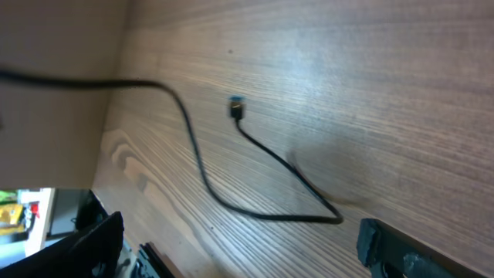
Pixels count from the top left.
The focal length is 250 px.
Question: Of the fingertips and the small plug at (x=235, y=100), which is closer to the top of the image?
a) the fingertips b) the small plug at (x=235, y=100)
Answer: b

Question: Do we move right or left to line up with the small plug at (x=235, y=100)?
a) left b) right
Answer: a

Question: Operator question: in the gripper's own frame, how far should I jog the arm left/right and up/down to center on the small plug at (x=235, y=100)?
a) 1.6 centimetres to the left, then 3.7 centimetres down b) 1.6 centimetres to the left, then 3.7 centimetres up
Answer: a

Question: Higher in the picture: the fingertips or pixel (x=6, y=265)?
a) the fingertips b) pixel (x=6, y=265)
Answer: a

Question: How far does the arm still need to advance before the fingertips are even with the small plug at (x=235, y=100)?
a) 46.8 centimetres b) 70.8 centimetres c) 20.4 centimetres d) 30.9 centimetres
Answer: d

